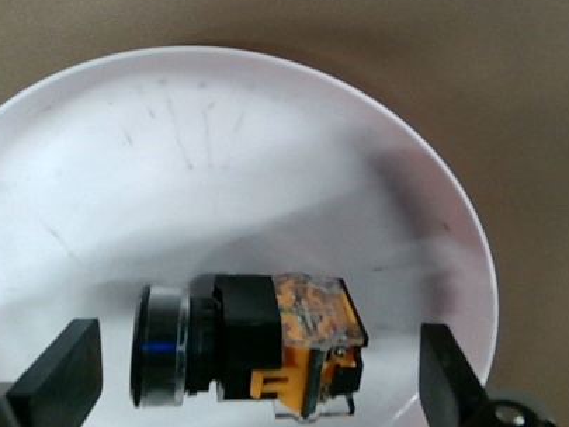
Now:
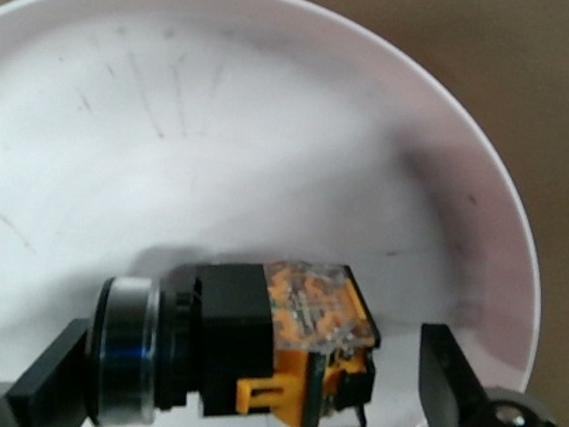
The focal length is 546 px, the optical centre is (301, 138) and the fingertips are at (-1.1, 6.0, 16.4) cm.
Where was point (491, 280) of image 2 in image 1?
[459, 291]
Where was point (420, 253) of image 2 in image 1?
[401, 269]
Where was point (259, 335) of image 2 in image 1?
[270, 334]
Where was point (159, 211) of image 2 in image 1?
[185, 228]
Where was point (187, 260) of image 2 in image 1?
[208, 270]
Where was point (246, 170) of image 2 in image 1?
[259, 196]
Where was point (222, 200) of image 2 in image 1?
[238, 219]
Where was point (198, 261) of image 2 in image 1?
[218, 271]
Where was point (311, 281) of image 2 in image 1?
[311, 291]
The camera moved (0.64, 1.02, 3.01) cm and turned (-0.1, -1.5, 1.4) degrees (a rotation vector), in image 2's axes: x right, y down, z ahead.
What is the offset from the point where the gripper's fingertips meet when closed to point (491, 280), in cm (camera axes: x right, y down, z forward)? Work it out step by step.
In image 1: (459, 291)
Lens distortion: small, but there's too little parallax to triangulate reliably
Depth by eye ~ 14.6 cm
Right of the camera = (x - centre x) * depth / focal length = (491 - 301) * 14.6 / 546 = 5.1 cm
Down from the camera = (y - centre y) * depth / focal length = (280 - 138) * 14.6 / 546 = 3.8 cm
From the fingertips = (right, down, depth) - fingertips = (5.1, 3.8, 14.6) - (-1.1, 6.0, 16.4) = (6.2, -2.2, -1.8) cm
Between the fingers? no
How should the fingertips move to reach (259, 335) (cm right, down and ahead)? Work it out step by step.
In image 1: (270, 334)
Lens distortion: small
Without the rotation = (270, 334) rotated by (0.1, 1.5, -1.4) degrees = (289, 333)
Shift in x = 289 - 259 = 30 px
Pixels from centre = 289 - 301 = -12 px
Depth = (focal length * move right - pixels from centre * move ahead) / shift = (546 * 0.64 - (-12) * 3.01) / 30 = (349.44 - (-36.12)) / 30 = 385.56 / 30 = 12.9 cm
Right of the camera = (x - centre x) * depth / focal length = (259 - 301) * 12.9 / 546 = -1.0 cm
Down from the camera = (y - centre y) * depth / focal length = (335 - 138) * 12.9 / 546 = 4.7 cm
From the fingertips = (right, down, depth) - fingertips = (-1.0, 4.7, 12.9) - (-1.1, 6.0, 16.4) = (0.1, -1.3, -3.5) cm
Between the fingers? maybe
